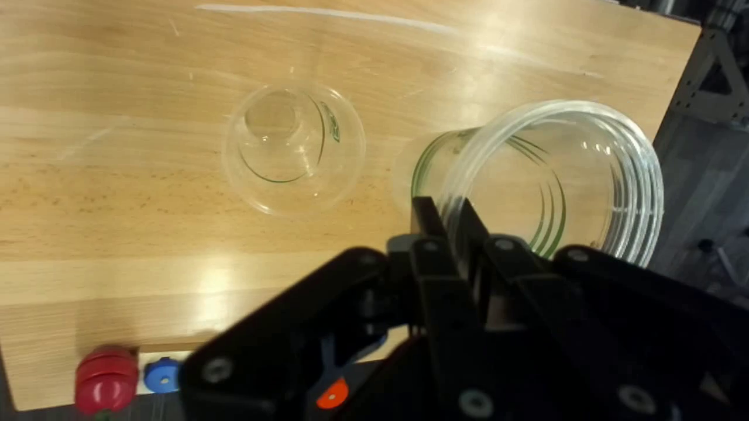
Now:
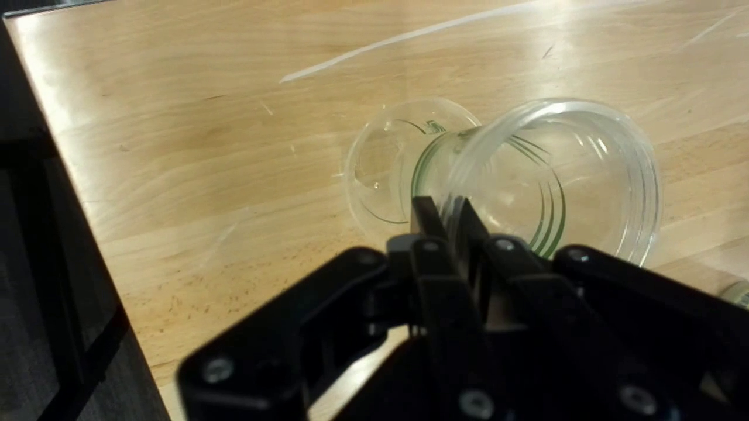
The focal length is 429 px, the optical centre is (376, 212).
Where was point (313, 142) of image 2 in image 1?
[213, 78]
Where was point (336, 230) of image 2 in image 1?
[212, 166]
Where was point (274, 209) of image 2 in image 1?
[154, 127]
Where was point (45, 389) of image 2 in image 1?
out of view
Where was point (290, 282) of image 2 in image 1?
[152, 200]
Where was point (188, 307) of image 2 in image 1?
[34, 194]
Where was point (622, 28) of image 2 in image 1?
[514, 79]
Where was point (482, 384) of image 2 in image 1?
on the gripper
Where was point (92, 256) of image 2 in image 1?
out of view
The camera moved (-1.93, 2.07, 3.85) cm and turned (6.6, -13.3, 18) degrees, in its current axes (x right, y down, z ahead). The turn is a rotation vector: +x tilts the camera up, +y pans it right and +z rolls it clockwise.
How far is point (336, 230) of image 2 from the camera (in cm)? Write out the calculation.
Match in image 1: (212, 166)
Lens distortion: small
With the camera's turn undone = (212, 166) rotated by (-6.6, 13.3, -18) degrees = (319, 251)
Parallax in y = 251 - 230 = 21 px
Pixels from centre = 251 - 212 = 39 px
Depth = (focal length * move down - pixels from centre * move ahead) / parallax = (429 * 2.07 - 39 * 3.85) / 21 = (888.03 - 150.15) / 21 = 737.88 / 21 = 35.1 cm
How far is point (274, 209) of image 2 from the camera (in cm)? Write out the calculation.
Match in image 1: (154, 127)
Lens distortion: small
With the camera's turn undone = (154, 127) rotated by (-6.6, 13.3, -18) degrees = (262, 233)
Parallax in y = 233 - 209 = 24 px
Pixels from centre = 233 - 212 = 21 px
Depth = (focal length * move down - pixels from centre * move ahead) / parallax = (429 * 2.07 - 21 * 3.85) / 24 = (888.03 - 80.85) / 24 = 807.18 / 24 = 33.6 cm
